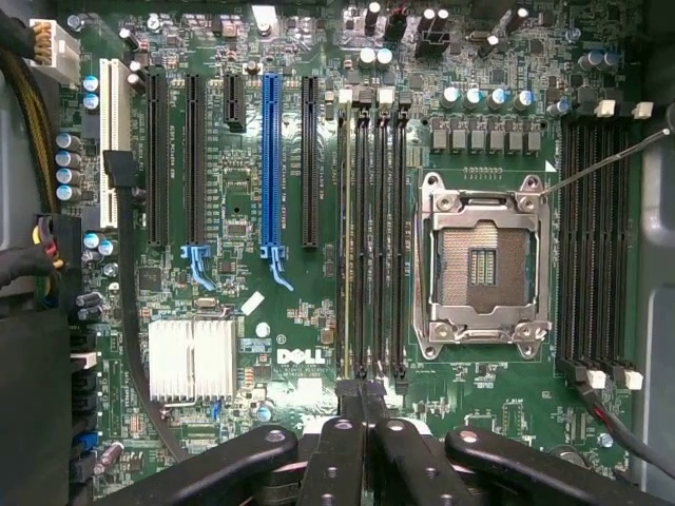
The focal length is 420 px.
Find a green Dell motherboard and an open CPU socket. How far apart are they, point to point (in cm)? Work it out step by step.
Green Dell motherboard: pixel (264, 316), depth ≈ 22.8 cm
Open CPU socket: pixel (483, 264), depth ≈ 22.8 cm
Offset in the image plane ≈ 12.4 cm
Depth offset = 22.8 - 22.8 = 0.0 cm
Straight-line distance = √(offset in the image plane² + depth offset²) = √(12.4² + 0.0²) = 12.4 cm
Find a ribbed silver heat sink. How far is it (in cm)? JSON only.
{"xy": [192, 358], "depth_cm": 22.0}
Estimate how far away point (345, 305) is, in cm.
22.6
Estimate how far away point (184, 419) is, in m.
0.227
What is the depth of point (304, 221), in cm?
22.3
